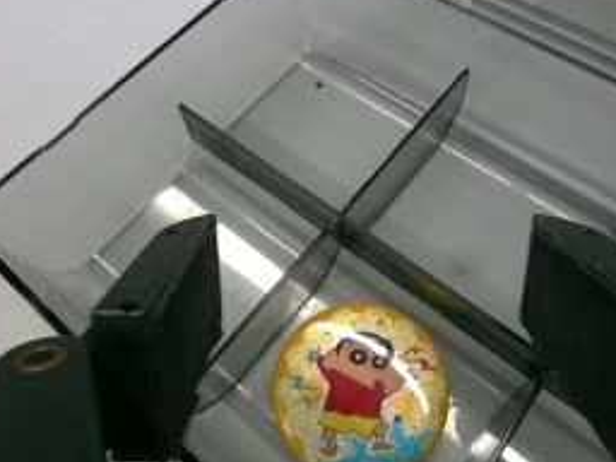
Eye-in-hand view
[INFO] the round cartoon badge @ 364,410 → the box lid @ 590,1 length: 16.6 centimetres
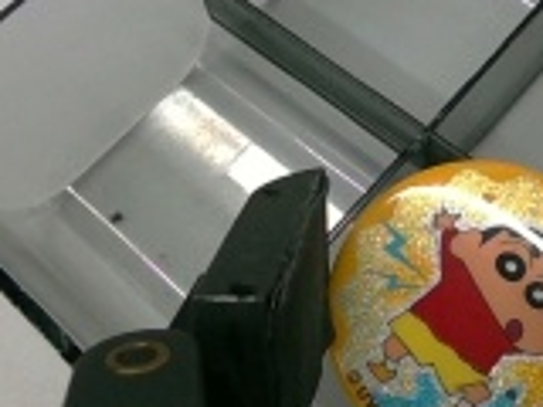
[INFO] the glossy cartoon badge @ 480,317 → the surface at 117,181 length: 9.7 centimetres
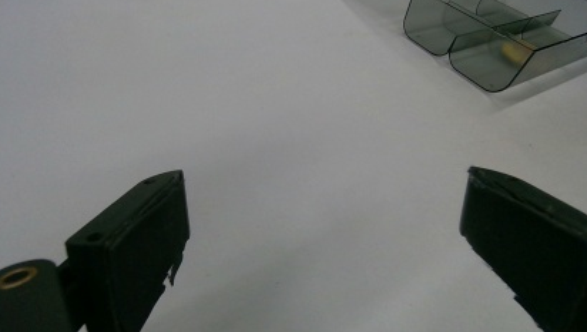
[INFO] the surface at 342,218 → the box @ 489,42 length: 19.6 centimetres
